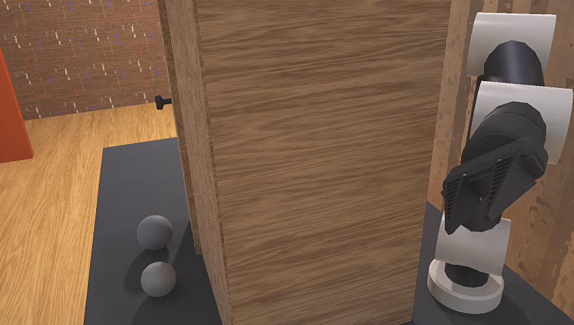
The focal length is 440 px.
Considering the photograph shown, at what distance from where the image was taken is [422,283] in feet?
2.45

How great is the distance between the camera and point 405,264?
0.62 meters

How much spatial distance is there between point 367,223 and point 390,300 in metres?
0.15

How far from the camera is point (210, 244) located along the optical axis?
640 millimetres

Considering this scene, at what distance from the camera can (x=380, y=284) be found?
2.019ft

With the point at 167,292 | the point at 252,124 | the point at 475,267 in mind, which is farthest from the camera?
the point at 167,292

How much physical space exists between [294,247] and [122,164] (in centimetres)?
81.1

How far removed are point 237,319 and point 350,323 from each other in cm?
17.3

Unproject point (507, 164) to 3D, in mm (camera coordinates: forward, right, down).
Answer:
(361, 181, 2)

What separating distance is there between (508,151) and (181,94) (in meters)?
0.46

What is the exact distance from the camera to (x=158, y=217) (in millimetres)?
839

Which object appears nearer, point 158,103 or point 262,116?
point 262,116

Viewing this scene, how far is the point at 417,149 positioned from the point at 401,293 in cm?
22.9

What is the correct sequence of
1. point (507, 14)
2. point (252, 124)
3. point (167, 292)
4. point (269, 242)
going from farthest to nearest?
1. point (167, 292)
2. point (507, 14)
3. point (269, 242)
4. point (252, 124)

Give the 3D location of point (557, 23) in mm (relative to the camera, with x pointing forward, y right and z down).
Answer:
(764, 470, -242)

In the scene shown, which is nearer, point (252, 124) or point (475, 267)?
point (252, 124)

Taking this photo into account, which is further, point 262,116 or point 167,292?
point 167,292

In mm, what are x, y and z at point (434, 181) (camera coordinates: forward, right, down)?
(1193, 400, 52)

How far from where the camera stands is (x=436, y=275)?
71.2 centimetres

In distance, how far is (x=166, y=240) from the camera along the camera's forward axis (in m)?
0.83

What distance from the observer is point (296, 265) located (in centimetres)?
54.8

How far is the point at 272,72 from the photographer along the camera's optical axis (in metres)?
0.43

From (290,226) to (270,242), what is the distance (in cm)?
3.0
